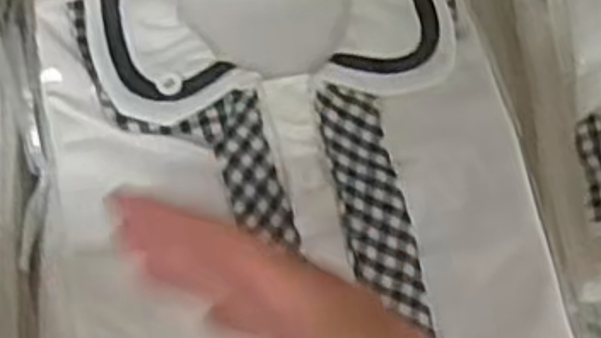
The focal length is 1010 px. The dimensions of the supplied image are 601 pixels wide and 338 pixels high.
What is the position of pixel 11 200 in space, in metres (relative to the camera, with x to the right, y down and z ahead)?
(-0.151, 0.016, 0.523)

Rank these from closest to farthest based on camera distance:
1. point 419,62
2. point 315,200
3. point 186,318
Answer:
point 186,318, point 315,200, point 419,62

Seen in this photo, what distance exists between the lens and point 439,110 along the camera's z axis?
50.6 centimetres

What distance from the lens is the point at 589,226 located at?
51.3 cm

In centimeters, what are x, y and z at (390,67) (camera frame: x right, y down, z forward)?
(4.5, -5.2, 51.7)

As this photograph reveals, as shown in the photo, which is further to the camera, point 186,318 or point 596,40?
point 596,40

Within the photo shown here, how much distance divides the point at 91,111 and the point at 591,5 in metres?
0.278

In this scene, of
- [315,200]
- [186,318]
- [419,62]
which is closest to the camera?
[186,318]

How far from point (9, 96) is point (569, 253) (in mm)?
307

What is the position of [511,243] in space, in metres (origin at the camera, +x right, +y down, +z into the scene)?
(0.098, 0.035, 0.474)

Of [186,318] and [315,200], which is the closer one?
[186,318]

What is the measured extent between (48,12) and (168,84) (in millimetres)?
80

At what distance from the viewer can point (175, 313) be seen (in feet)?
1.417

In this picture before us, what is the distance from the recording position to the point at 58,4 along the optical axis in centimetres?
52.4

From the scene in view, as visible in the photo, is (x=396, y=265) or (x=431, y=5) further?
(x=431, y=5)

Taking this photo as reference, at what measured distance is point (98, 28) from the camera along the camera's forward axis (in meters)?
0.520

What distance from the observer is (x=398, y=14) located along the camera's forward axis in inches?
21.03

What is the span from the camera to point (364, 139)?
1.621 feet

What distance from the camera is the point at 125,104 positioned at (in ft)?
1.631

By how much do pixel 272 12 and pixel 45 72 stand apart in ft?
0.395

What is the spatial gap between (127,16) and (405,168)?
0.538ft

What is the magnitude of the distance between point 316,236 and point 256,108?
0.072 metres

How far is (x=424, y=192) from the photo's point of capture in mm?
486
